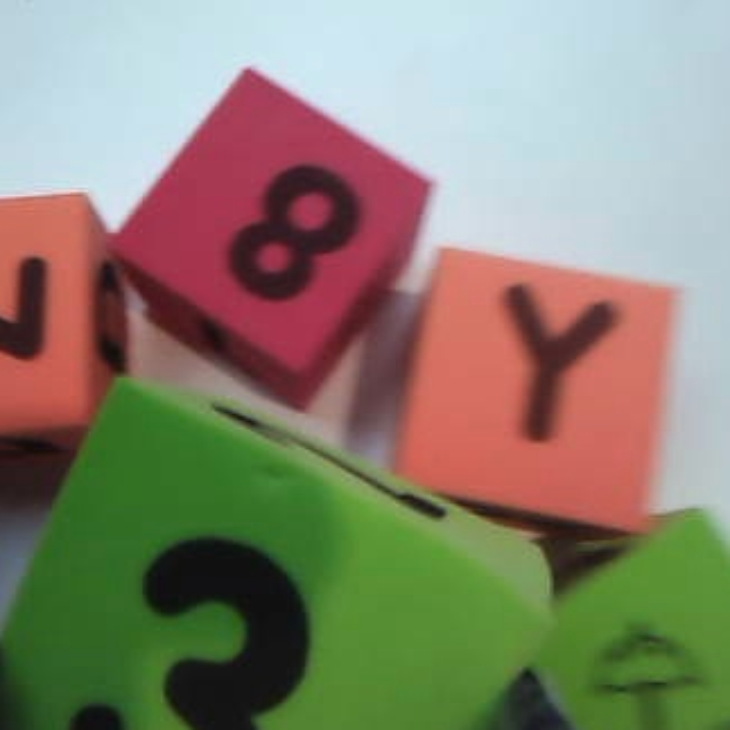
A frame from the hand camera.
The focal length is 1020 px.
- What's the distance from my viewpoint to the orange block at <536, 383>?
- 204 mm.
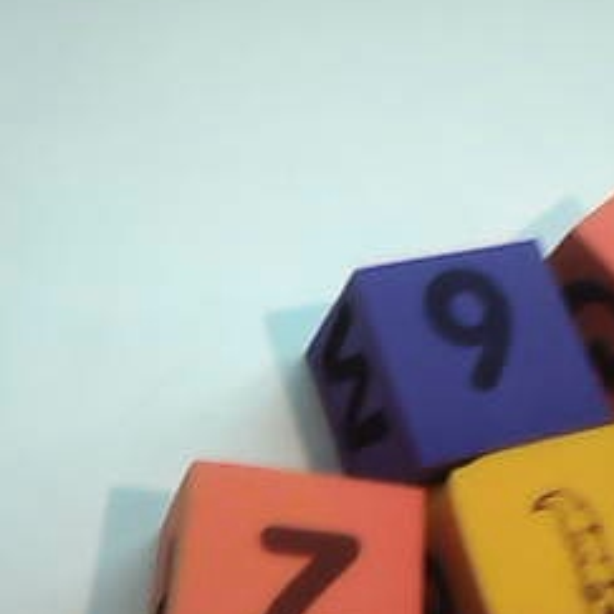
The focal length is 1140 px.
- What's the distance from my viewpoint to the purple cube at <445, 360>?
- 264 mm.
